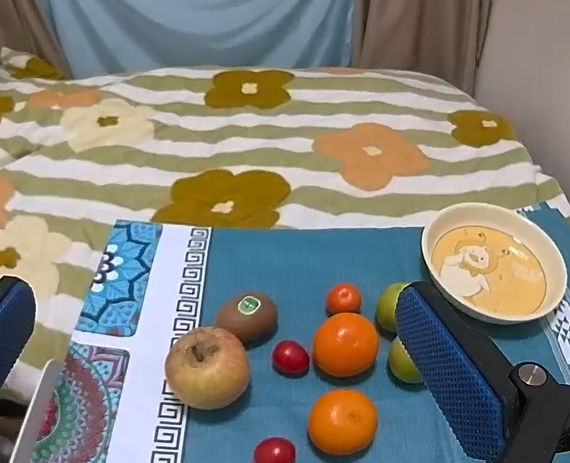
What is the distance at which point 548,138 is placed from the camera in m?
1.150

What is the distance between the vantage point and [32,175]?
0.908 metres

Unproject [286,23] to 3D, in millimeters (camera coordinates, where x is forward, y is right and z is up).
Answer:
(1556, 23, 814)

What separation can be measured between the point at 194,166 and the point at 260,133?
21.1cm

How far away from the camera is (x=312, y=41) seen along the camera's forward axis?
1617 millimetres

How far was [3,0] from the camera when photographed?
47.67 inches

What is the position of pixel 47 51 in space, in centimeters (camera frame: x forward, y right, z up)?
(141.9, -94.9, 70.7)

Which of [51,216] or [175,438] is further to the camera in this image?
[51,216]

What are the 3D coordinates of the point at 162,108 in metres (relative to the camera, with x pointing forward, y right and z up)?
(1.172, -0.355, 0.355)

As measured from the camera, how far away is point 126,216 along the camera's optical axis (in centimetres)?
84.2

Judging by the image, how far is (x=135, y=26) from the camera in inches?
57.70

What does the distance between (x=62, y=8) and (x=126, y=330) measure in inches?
60.38

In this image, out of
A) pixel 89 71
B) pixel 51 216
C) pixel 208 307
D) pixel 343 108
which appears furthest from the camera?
pixel 89 71

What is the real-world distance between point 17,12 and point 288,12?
110.3cm

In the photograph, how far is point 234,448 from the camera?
1.091 feet

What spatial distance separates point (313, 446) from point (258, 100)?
1052 millimetres

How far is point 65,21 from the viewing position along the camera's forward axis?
1393mm

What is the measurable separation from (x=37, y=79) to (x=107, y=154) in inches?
25.49

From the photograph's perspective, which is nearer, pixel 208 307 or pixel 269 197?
pixel 208 307

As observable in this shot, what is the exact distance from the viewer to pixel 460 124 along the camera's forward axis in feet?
3.817

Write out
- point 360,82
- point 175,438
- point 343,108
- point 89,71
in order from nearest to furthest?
point 175,438, point 343,108, point 360,82, point 89,71

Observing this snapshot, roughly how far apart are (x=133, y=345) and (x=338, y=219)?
549mm
